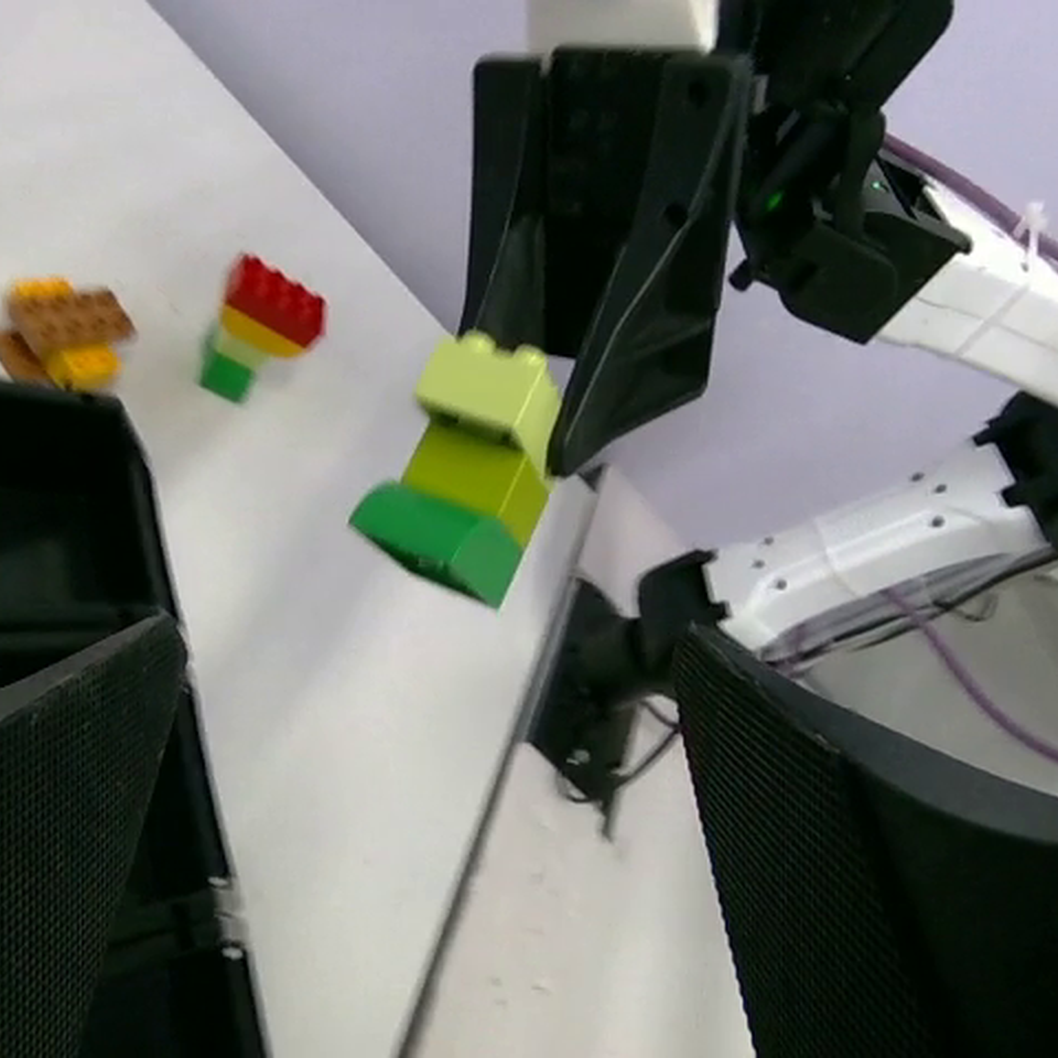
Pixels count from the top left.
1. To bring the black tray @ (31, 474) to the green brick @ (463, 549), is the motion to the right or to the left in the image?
right
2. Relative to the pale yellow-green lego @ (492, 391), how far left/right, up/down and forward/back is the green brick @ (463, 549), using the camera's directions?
left 7 mm, down 41 mm, back 4 mm
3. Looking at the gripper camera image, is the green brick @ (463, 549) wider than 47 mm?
no
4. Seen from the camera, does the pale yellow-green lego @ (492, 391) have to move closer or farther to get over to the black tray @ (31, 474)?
farther
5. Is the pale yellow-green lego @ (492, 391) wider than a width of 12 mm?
yes
